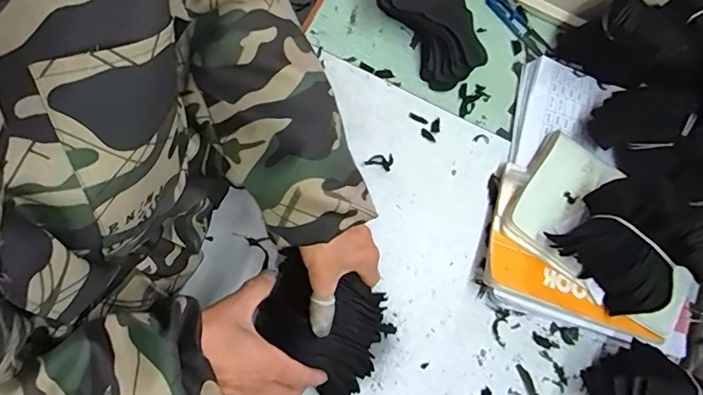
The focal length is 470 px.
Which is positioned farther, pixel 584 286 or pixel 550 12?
pixel 550 12

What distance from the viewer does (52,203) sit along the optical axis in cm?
21.8

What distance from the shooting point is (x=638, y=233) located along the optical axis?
0.48 meters

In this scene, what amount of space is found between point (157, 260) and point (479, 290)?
338 mm

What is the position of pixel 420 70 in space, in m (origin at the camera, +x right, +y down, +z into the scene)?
(0.084, -0.157, 0.576)

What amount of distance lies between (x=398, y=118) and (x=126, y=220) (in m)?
0.36

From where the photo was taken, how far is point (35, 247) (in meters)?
0.21

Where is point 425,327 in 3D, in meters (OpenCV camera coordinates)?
(0.078, 0.138, 0.507)

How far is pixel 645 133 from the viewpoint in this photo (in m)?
0.54

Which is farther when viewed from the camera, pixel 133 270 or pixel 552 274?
pixel 552 274

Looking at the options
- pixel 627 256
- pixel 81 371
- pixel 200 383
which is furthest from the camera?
pixel 627 256

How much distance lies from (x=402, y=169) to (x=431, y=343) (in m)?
0.19

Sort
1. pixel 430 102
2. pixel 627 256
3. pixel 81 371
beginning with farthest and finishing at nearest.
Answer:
pixel 430 102
pixel 627 256
pixel 81 371

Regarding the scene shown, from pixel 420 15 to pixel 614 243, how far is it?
32.0 cm

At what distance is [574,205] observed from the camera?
20.72 inches

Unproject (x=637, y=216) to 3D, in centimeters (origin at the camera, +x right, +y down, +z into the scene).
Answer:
(27.5, 1.8, 47.5)

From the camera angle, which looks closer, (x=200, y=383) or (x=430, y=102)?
(x=200, y=383)

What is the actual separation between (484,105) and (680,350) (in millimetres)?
336

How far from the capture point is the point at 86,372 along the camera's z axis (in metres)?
0.29

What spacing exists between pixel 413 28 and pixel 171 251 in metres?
0.40

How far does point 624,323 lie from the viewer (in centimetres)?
52.3

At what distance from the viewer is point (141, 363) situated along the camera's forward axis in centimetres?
30.3

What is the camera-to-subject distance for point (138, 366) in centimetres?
30.2
